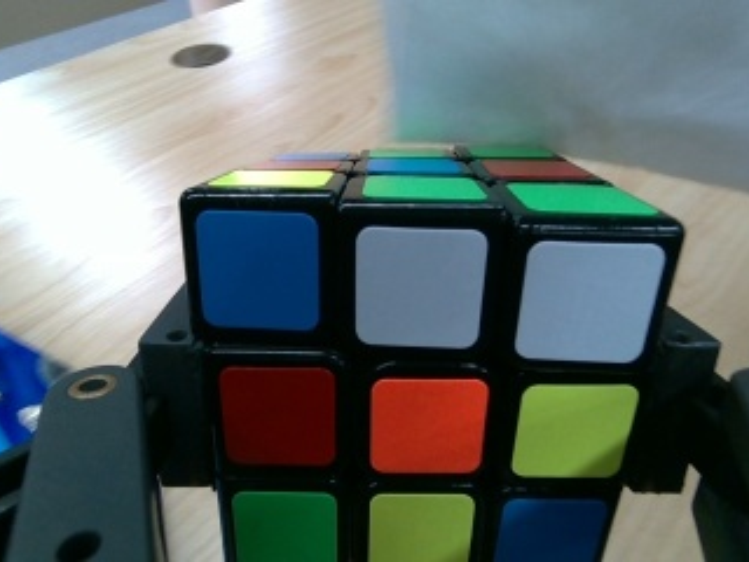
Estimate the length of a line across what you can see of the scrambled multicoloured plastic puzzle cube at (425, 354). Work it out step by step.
True size ≈ 6.0 cm
Opposite edges: (207, 354), (647, 354)
Size in the image = 647 - 207 = 440 px
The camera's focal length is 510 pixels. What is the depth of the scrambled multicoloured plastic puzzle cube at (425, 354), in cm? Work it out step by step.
Depth = focal length · true size / size in the image = 510 · 6.0 / 440 = 7.0 cm
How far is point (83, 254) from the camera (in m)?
0.26
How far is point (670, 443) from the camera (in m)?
0.07
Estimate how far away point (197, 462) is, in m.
0.08
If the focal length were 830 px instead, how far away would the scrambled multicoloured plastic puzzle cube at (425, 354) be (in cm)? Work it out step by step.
Depth = focal length · true size / size in the image = 830 · 6.0 / 440 = 11.3 cm
